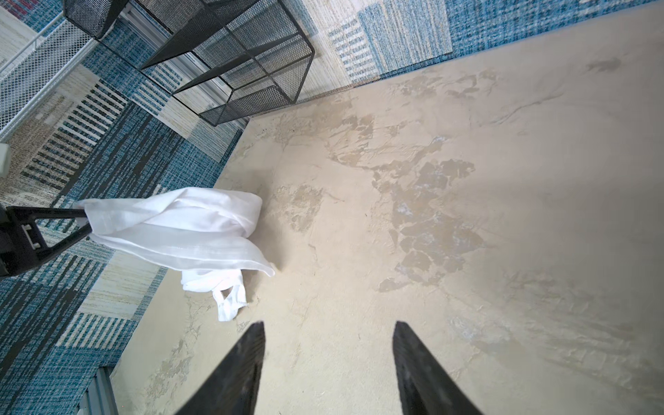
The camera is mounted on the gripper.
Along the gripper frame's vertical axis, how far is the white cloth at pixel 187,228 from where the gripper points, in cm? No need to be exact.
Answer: 10 cm down
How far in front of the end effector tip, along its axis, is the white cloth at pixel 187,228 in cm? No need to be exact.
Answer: Roughly 24 cm
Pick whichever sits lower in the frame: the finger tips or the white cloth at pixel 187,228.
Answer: The finger tips
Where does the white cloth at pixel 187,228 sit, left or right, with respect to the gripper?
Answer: Left
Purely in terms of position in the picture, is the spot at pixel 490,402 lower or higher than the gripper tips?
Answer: Lower
